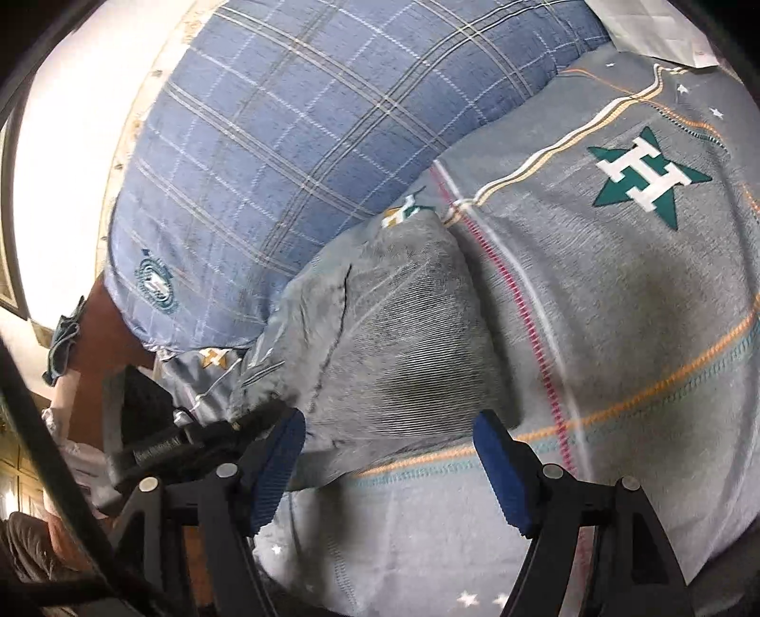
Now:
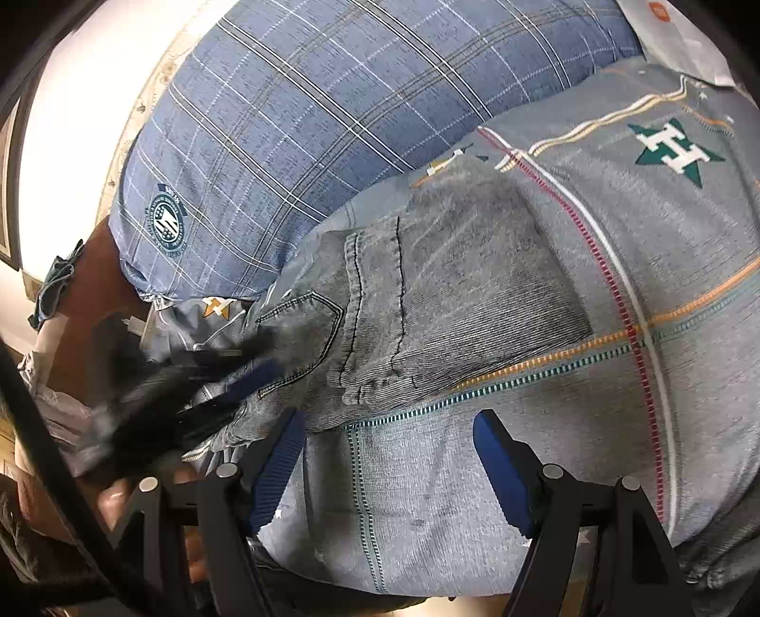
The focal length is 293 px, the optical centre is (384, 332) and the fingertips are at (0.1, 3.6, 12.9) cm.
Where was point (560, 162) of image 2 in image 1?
[504, 213]
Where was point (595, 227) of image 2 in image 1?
[534, 301]
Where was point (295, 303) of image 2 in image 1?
[271, 369]
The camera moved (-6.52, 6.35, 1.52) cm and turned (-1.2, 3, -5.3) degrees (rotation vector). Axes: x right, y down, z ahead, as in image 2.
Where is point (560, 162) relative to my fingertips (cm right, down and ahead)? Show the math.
Match in image 1: (504, 213)
Lens distortion: too large to triangulate
Depth ≈ 19.8 cm
Right of the camera ≈ 16.1 cm
Down from the camera ≈ -15.6 cm
Offset = (right, down, depth) - fingertips = (16.1, -15.6, 19.8) - (0.1, 3.6, 12.9) = (16.0, -19.2, 6.9) cm
Would the fingertips close on that exact spot? no
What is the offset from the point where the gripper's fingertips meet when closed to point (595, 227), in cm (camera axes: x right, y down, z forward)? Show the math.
Match in image 1: (534, 301)
Lens distortion: too large to triangulate
Depth ≈ 16.6 cm
Right of the camera ≈ 15.8 cm
Down from the camera ≈ -7.9 cm
Offset = (right, down, depth) - fingertips = (15.8, -7.9, 16.6) - (0.1, 3.6, 12.9) = (15.7, -11.5, 3.7) cm
Would the fingertips close on that exact spot? no
